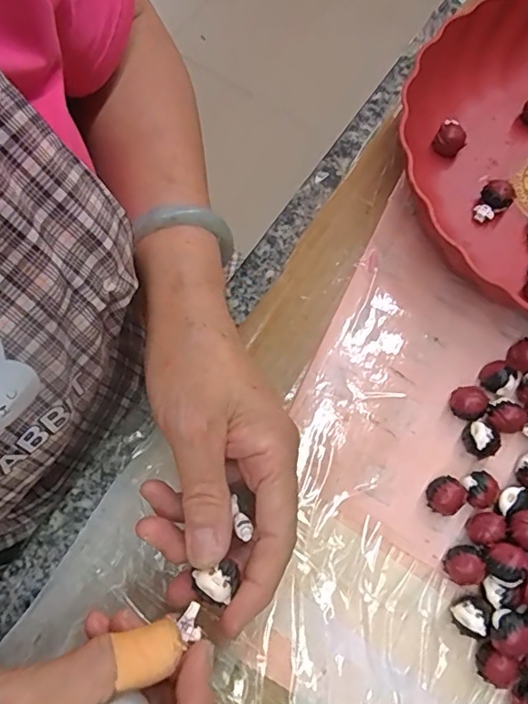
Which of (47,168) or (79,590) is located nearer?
(47,168)

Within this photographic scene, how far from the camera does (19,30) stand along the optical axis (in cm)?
19.9

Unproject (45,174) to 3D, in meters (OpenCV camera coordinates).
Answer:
(-0.085, -0.069, 0.204)

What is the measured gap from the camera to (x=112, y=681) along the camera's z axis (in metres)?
0.180

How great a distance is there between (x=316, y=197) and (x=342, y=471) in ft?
0.612

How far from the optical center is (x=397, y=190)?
0.352 meters

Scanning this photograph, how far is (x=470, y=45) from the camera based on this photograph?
1.200 ft

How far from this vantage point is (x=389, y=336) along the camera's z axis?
325 mm

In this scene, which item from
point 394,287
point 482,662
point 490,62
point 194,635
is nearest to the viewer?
point 194,635

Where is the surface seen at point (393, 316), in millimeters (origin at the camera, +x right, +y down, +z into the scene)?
(81, -22, 331)

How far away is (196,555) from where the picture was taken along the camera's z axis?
0.218 meters

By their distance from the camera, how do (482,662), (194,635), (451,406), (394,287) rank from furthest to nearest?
(394,287)
(451,406)
(482,662)
(194,635)

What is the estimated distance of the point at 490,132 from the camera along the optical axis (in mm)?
374

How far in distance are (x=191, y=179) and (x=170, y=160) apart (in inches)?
0.61

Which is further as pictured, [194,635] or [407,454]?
[407,454]

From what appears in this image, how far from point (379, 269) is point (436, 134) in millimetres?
103

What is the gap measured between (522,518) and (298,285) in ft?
0.594

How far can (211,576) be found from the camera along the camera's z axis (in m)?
0.215

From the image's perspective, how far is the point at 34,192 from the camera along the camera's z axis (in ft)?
0.669

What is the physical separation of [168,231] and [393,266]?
15.1cm

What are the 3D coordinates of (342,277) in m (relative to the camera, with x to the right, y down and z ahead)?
(0.050, -0.048, 0.338)

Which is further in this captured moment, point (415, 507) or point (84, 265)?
point (415, 507)

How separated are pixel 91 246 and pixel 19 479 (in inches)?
4.36
